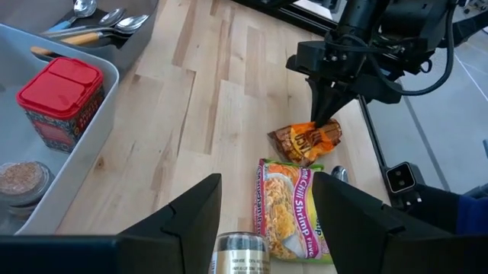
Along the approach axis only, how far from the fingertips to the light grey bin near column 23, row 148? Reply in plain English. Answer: Along where the gripper points, the separation between its tips and the light grey bin near column 23, row 148 is 14.4 cm.
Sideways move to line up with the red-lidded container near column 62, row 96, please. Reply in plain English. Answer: The TCP must translate sideways to align with the red-lidded container, by 17.6 cm left.
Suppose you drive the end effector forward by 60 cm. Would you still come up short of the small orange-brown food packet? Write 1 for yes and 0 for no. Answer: 0
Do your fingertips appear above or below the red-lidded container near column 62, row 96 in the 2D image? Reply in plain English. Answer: In the 2D image, the fingertips are below the red-lidded container near column 62, row 96.
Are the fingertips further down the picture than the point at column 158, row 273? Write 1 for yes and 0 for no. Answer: 0.
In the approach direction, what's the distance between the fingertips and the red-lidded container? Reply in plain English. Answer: For the fingertips to be even with the red-lidded container, the arm must advance 12.3 cm.
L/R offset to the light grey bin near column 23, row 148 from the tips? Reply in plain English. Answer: To line the gripper up with the light grey bin near column 23, row 148, it needs to move 24.9 cm left.
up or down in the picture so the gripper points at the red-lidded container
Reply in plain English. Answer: Pointing the TCP at the red-lidded container means moving it in the image up.
